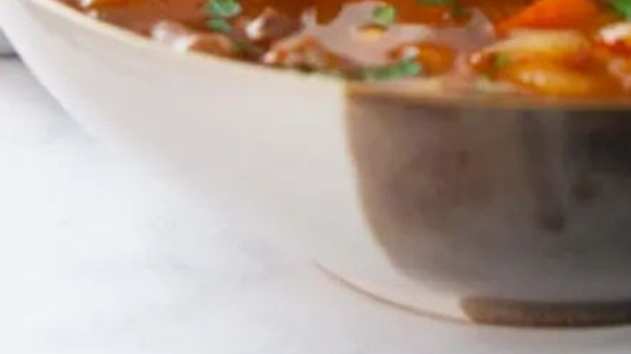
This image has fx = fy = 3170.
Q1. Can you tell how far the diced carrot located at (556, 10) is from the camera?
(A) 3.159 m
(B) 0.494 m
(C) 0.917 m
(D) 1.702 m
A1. (B)

